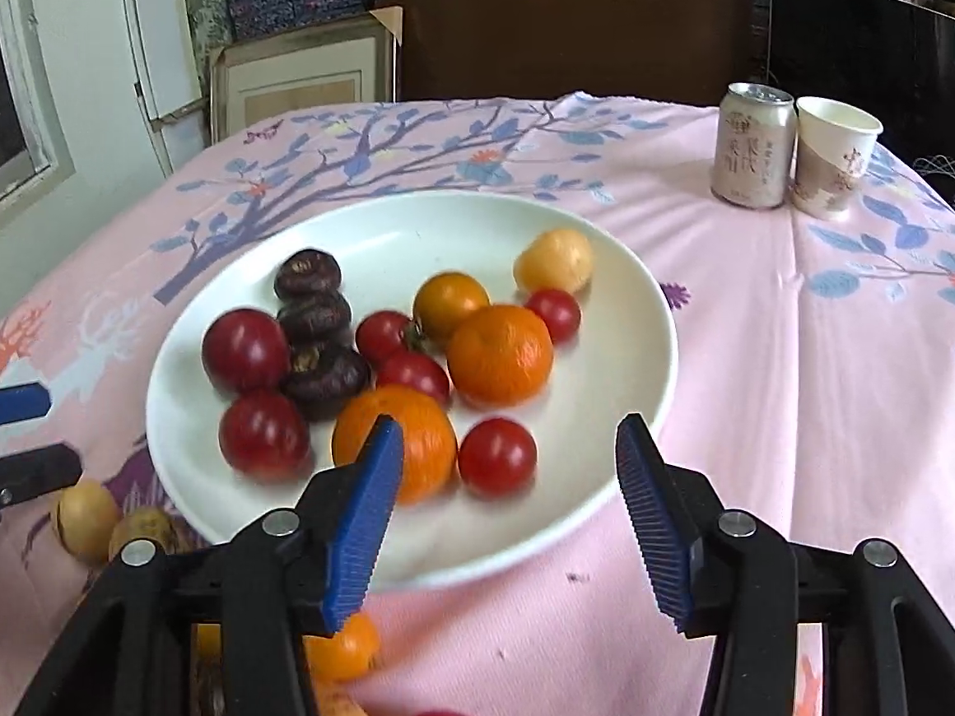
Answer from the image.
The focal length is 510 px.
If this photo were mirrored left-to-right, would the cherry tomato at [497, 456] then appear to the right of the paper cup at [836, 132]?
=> Yes
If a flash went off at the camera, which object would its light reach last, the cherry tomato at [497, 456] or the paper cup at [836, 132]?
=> The paper cup
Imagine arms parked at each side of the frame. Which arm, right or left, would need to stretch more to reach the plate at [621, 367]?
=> Left
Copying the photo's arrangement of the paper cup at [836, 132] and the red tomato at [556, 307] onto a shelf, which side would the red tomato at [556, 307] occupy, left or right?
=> Left
